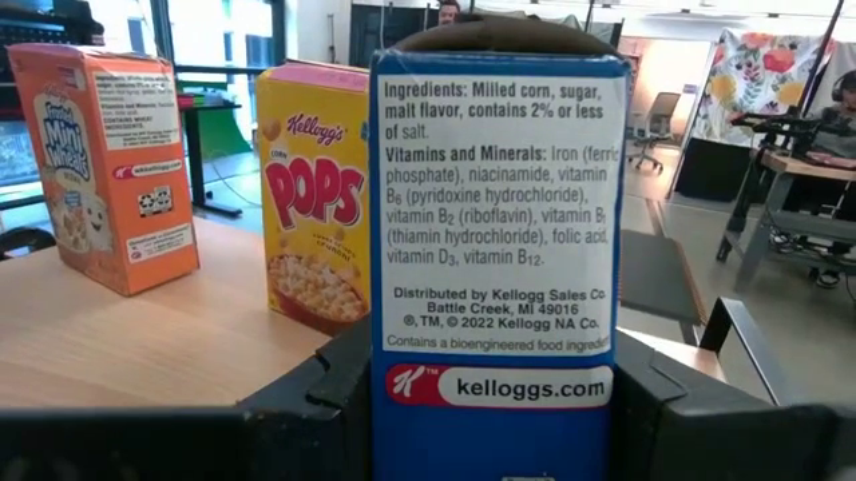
Q: I need the length of the orange box at (99, 106). [centimetres] Reply in plain English.
A: Looks like 12.2 cm.
